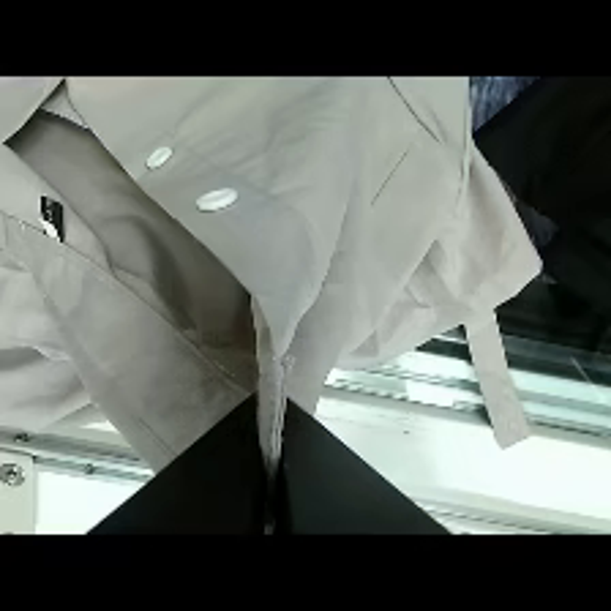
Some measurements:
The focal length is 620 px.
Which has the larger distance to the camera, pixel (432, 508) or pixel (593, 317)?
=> Pixel (432, 508).
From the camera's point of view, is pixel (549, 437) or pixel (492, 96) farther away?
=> Pixel (549, 437).
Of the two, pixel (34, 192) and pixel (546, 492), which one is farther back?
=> Pixel (546, 492).
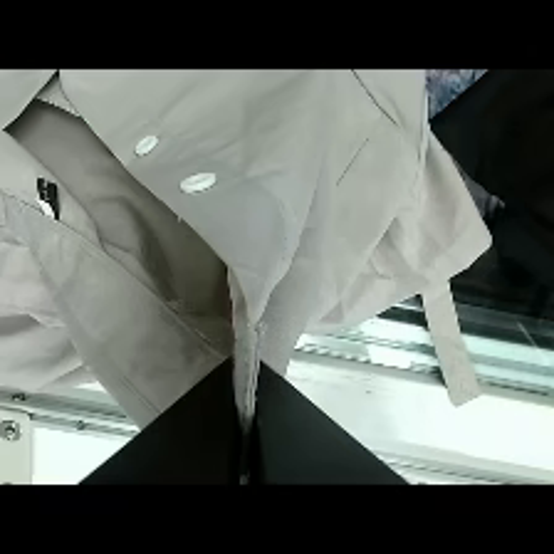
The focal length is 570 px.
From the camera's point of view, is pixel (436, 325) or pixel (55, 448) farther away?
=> Pixel (55, 448).
